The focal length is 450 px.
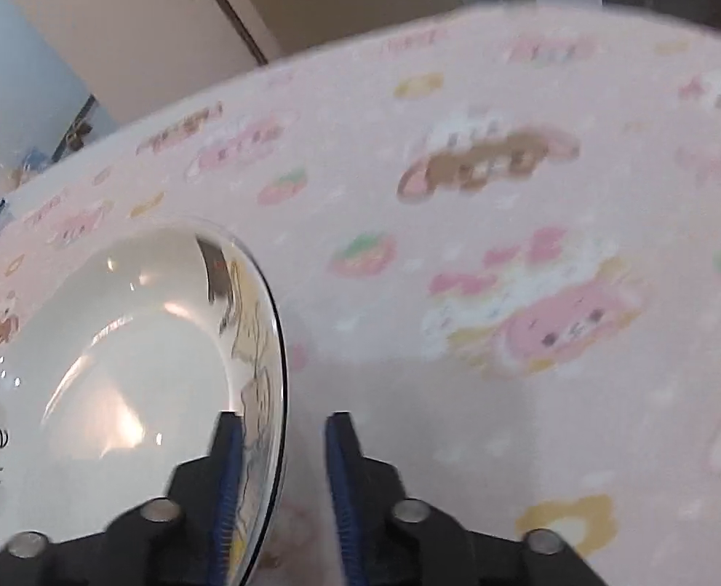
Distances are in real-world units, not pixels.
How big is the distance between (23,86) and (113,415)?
11.446ft

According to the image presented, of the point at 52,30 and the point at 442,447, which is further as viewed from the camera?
the point at 52,30

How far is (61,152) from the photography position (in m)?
2.64

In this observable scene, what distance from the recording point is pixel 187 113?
0.38 metres

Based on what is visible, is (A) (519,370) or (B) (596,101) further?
(B) (596,101)

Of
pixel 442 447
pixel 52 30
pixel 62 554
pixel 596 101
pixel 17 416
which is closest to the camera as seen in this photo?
pixel 62 554

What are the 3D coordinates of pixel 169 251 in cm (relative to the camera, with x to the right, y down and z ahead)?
(-8.8, -2.0, 19.3)

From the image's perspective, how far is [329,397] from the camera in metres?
0.17

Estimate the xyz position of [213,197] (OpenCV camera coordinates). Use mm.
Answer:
(-96, -64, 281)

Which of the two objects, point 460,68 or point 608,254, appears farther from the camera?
point 460,68

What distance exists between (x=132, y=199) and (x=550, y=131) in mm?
310

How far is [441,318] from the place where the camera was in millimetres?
180

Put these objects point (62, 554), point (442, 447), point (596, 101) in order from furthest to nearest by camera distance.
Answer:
point (596, 101), point (442, 447), point (62, 554)

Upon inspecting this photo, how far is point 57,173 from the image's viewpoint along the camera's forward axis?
44.9cm

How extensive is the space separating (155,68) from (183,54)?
5.68 inches

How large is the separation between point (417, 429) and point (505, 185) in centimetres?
12.4

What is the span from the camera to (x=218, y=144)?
0.32 m

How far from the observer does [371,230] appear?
21.9 cm

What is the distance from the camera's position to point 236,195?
27.4cm

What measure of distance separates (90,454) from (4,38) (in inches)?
143.48

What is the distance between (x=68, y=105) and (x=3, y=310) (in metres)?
3.48

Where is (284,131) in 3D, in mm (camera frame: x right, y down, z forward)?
(-50, -114, 297)

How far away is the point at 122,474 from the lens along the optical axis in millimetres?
167
